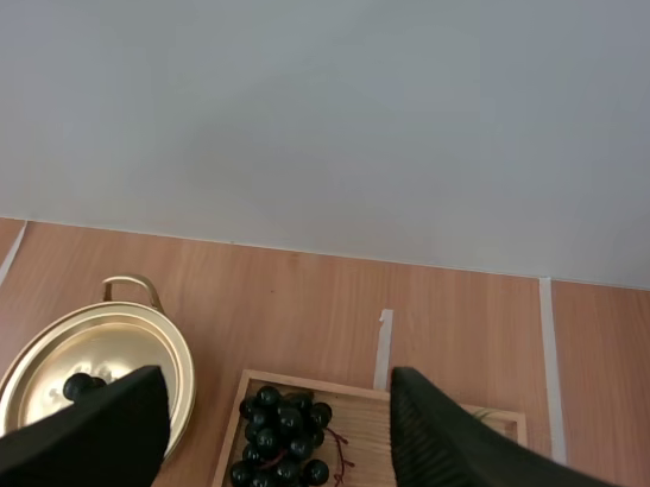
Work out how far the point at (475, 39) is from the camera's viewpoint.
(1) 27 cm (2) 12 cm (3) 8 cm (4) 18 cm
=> 1
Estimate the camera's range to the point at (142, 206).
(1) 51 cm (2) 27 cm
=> 1
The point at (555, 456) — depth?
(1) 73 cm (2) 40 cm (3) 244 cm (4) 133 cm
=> 2
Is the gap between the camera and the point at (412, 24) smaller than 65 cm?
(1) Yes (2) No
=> 1
